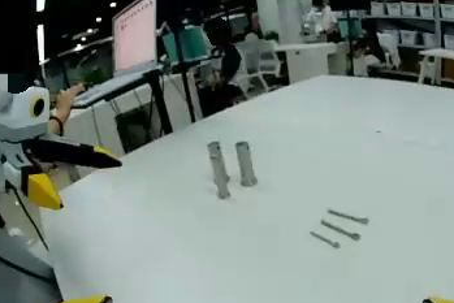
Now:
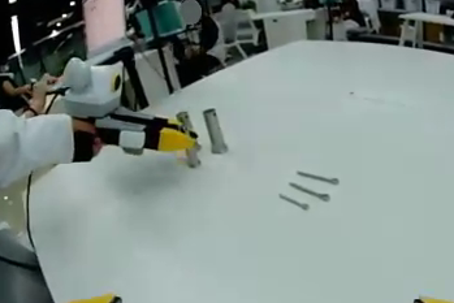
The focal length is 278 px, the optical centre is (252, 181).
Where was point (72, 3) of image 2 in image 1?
[98, 19]
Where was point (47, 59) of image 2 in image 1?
[70, 71]
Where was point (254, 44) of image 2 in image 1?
[276, 76]
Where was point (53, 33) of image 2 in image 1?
[78, 47]
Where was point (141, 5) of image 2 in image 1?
[168, 28]
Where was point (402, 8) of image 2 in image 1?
[422, 44]
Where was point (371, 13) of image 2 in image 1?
[391, 49]
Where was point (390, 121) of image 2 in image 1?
[414, 161]
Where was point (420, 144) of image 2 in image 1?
[443, 185]
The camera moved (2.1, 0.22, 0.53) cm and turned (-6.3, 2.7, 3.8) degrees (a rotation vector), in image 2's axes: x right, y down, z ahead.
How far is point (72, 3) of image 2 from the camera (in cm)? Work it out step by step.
Match in image 1: (98, 19)
Lens distortion: too large to triangulate
Depth by eye ~ 350.6 cm
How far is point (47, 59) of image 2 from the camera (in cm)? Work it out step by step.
Match in image 1: (70, 71)
Lens distortion: too large to triangulate
Depth by eye ~ 370.8 cm
